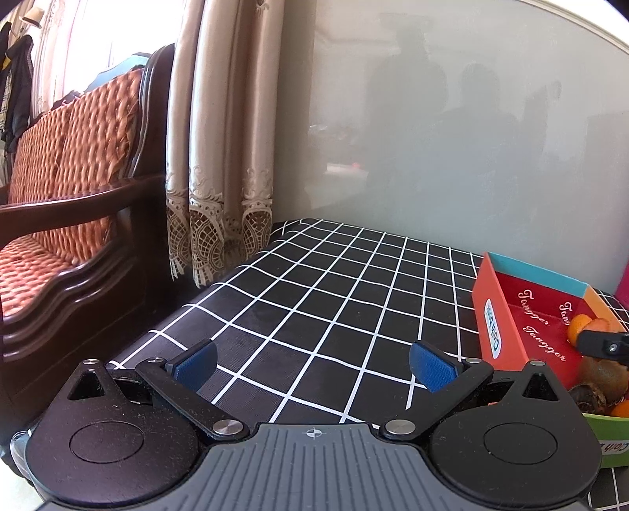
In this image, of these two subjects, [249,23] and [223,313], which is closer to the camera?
[223,313]

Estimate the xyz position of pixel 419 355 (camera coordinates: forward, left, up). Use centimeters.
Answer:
(12.4, -4.8, -3.8)

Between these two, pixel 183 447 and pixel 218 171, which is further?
pixel 218 171

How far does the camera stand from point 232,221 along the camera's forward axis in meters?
0.551

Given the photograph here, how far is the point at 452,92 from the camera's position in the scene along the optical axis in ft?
1.317

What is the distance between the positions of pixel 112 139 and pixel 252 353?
0.618m

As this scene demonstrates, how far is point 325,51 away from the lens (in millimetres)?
446

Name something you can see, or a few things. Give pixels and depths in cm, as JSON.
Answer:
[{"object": "tabletop", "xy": [334, 282], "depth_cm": 31.9}]

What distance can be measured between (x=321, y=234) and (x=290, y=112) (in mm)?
270

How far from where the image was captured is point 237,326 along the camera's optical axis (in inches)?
9.21

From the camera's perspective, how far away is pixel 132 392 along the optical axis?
77 millimetres

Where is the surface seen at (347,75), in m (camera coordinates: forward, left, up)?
(0.455, -0.061, 0.362)

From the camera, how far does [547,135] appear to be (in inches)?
14.05

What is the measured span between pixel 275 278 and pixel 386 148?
33.3 centimetres

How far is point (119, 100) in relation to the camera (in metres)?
0.489

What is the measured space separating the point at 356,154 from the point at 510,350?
1.464 feet

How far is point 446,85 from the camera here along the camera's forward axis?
401 mm

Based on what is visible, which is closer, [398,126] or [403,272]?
[403,272]
